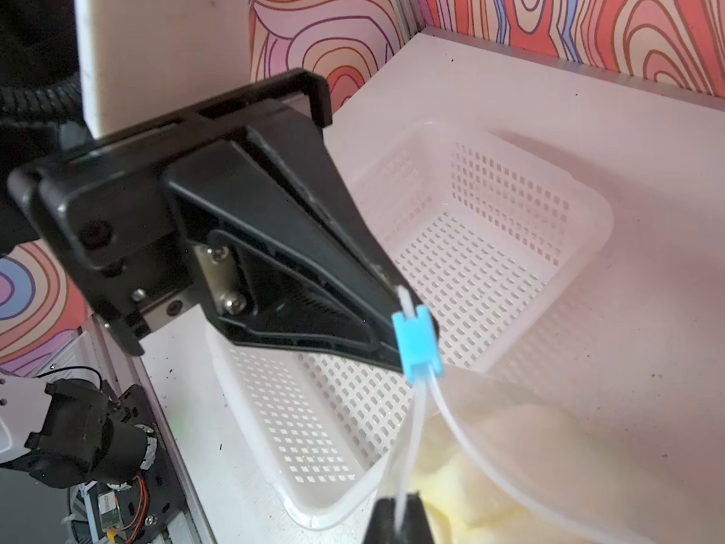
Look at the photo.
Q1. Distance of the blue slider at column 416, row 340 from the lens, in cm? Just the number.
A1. 10.1

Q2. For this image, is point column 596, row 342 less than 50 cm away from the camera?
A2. Yep

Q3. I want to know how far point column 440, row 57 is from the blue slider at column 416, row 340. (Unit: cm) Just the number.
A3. 73.7

